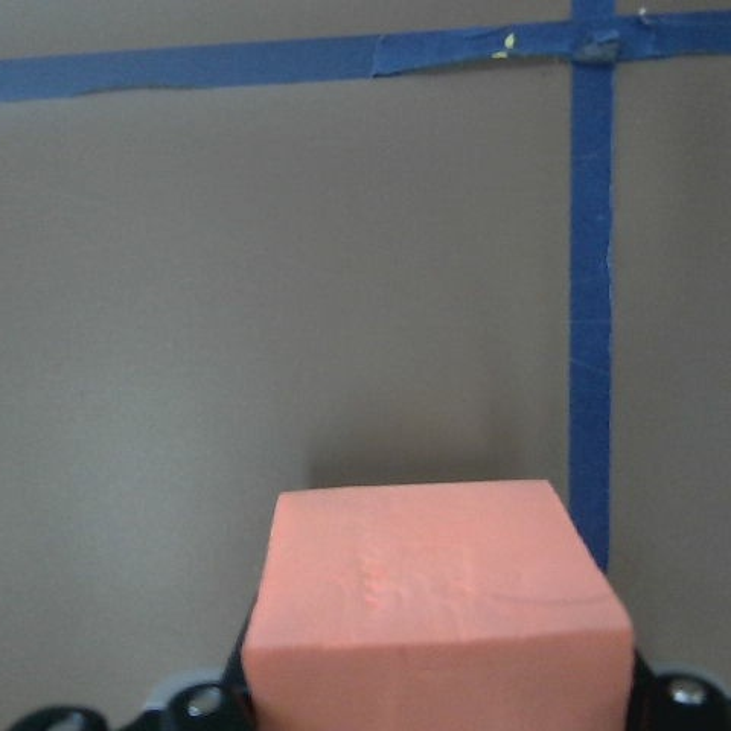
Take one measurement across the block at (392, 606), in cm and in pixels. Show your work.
True size ≈ 6.3 cm
Edge pixels: (255, 606), (622, 606)
Apparent size = 622 - 255 = 367 px
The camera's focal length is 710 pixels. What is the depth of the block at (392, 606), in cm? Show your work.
Distance = focal length * true size / apparent size = 710 * 6.3 / 367 = 12.2 cm
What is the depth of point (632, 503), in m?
0.174
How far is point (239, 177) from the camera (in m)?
0.171
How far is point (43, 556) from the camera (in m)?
0.185
